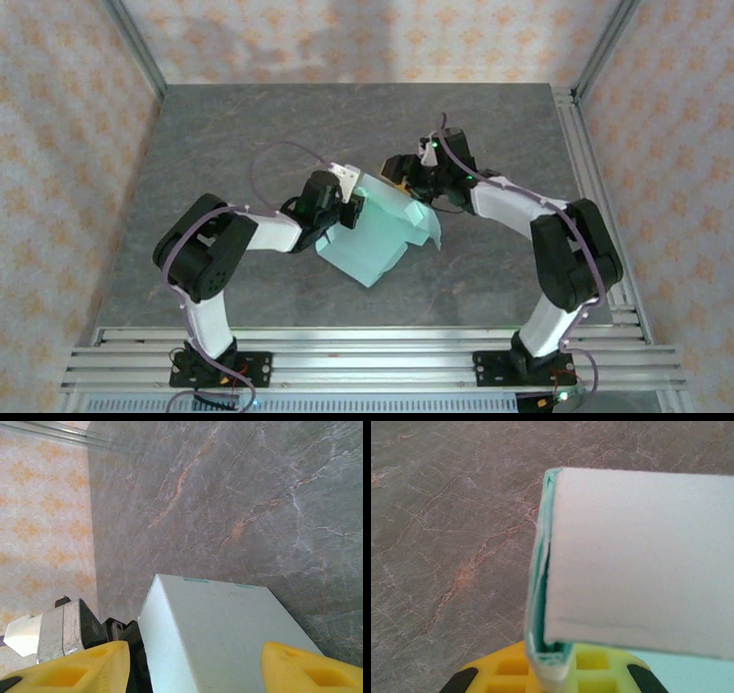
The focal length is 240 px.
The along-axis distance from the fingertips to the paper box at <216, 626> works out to 28 millimetres.
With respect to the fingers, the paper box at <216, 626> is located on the right.
